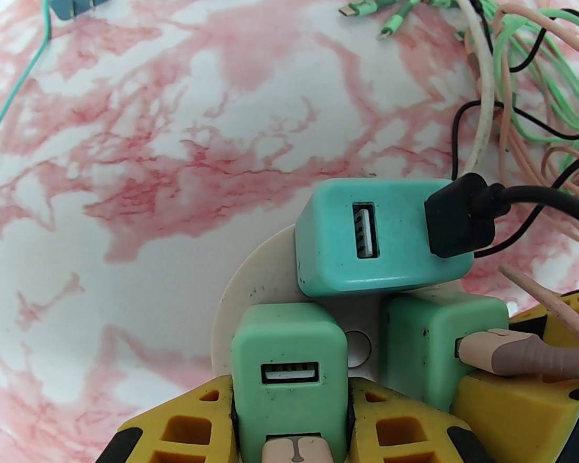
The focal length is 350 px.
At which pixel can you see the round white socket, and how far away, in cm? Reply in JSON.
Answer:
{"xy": [252, 285], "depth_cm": 11.4}

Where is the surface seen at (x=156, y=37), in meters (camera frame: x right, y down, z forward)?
(-0.071, -0.101, 0.155)

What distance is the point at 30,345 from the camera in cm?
13.4

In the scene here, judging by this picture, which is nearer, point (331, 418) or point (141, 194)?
point (331, 418)

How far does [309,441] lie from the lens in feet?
0.218

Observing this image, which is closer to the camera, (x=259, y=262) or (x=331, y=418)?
(x=331, y=418)

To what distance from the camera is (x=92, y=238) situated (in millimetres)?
143

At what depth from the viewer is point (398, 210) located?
80 mm

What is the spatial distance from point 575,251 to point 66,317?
0.290 m

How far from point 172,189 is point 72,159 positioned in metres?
0.057

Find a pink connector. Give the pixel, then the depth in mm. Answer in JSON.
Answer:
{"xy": [297, 457], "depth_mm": 61}

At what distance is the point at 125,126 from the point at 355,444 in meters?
0.157

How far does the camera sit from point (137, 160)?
5.85 inches

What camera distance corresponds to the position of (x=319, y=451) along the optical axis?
0.204 ft

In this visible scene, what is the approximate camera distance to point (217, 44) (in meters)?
0.157

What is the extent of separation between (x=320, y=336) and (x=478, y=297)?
0.147 ft

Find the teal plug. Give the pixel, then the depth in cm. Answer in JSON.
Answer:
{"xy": [386, 233], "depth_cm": 7.8}

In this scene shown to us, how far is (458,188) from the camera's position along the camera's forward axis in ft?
0.225

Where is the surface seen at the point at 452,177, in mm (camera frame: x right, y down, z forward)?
(80, -26, 160)
